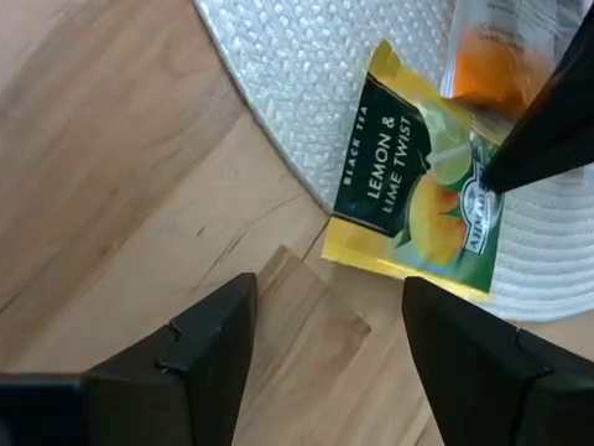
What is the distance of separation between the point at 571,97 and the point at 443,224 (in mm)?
54

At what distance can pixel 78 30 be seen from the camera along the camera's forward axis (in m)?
0.088

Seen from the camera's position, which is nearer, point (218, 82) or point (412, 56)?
point (218, 82)

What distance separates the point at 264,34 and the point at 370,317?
90 mm

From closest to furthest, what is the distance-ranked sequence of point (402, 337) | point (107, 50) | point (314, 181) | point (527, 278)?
1. point (107, 50)
2. point (314, 181)
3. point (402, 337)
4. point (527, 278)

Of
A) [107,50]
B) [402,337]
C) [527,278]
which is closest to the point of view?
[107,50]

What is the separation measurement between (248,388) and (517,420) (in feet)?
0.231

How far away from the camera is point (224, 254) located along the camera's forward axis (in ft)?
0.347

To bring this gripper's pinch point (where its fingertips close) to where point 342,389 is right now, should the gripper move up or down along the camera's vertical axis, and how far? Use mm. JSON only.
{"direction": "down", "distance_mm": 32}

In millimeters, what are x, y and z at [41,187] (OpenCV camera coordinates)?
(-55, -8, 86)

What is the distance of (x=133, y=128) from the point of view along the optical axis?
3.71 inches

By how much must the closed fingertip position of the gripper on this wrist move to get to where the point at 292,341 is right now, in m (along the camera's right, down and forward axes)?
(-0.013, 0.014, 0.007)

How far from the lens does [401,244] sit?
129mm

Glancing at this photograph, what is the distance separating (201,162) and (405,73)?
0.072m

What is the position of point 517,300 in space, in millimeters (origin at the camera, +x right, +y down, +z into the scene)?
(89, 31, 160)

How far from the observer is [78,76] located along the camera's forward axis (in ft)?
0.291

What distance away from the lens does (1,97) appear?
83 mm

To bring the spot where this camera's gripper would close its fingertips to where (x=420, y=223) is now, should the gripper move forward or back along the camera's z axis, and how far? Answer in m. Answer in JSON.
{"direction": "forward", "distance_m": 0.022}

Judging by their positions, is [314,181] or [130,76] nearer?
[130,76]

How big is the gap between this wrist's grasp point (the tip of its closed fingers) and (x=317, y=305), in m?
0.012

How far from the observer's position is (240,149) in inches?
4.19

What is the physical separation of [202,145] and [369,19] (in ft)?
0.213

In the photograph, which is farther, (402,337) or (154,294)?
(402,337)

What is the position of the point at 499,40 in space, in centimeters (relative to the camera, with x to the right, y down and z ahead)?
(7.0, -6.3, 13.7)

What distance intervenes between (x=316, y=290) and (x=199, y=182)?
0.046 m

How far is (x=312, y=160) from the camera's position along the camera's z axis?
0.114 metres

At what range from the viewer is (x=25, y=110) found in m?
0.085
